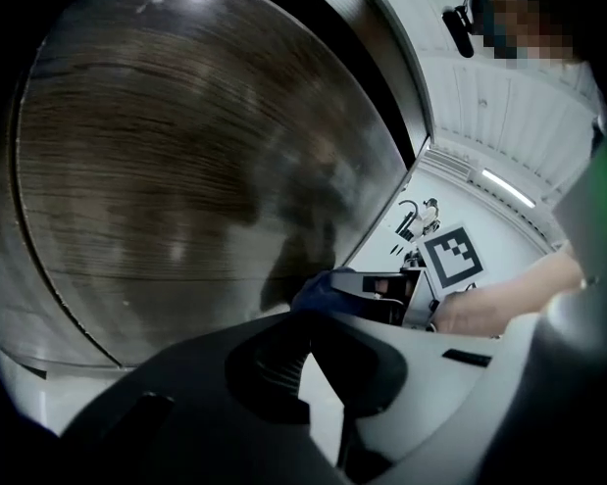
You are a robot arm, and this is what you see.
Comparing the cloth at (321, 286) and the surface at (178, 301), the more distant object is the cloth at (321, 286).
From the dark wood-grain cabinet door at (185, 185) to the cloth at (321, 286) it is 20 centimetres.
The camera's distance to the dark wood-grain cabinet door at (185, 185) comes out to 7 centimetres.
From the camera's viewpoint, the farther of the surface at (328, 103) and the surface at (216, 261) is the surface at (216, 261).
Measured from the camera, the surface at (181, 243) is 9 centimetres away.
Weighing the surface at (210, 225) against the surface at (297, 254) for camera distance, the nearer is the surface at (210, 225).
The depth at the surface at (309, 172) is 11 centimetres.
